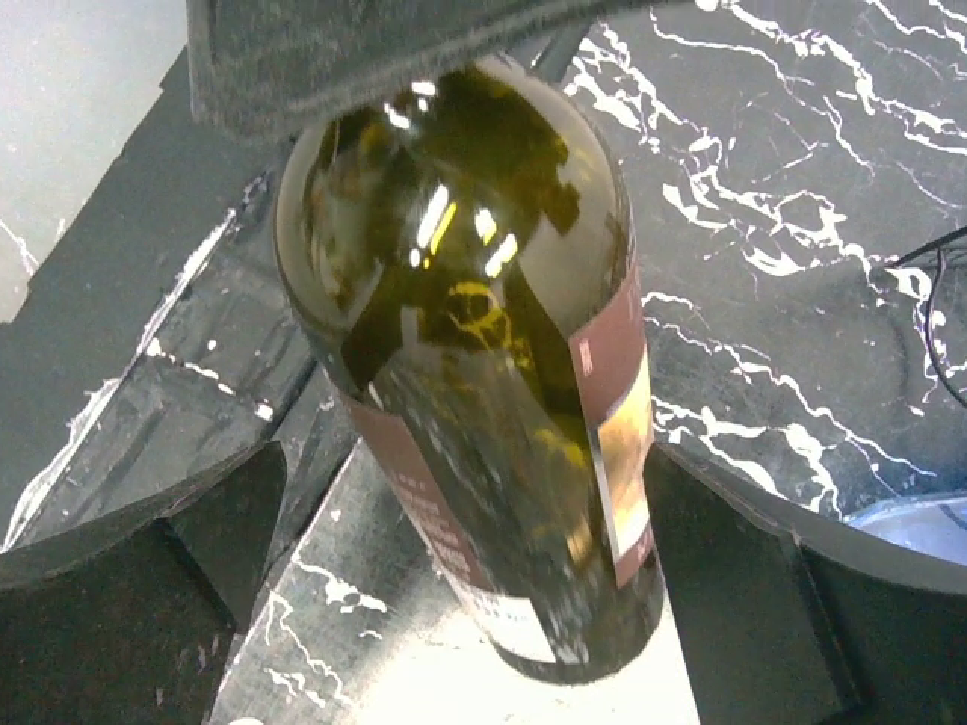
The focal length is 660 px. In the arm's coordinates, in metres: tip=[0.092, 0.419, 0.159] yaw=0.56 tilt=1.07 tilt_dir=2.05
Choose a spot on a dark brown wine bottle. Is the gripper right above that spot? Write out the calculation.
Dark brown wine bottle: pixel (454, 240)
Going straight down, the gripper lands at: (462, 453)
Gap right in the image ≈ -0.007 m
Gap up in the image ≈ 0.032 m
Image right, in the arm's axes = (cos(yaw), sin(yaw)) = (cos(0.56), sin(0.56)) = (0.847, 0.531)
Image up, in the arm's axes = (-sin(yaw), cos(yaw)) = (-0.531, 0.847)
Move = gap right * image right + gap up * image up = -0.007 * (0.847, 0.531) + 0.032 * (-0.531, 0.847) = (-0.023, 0.023) m
Goal = tip + move = (0.092, 0.419) + (-0.023, 0.023) = (0.069, 0.442) m
Length of the move = sqrt((-0.023)^2 + 0.023^2) = 0.033 m
Lined up (within 0.02 m)? 0.033 >= 0.02, so no
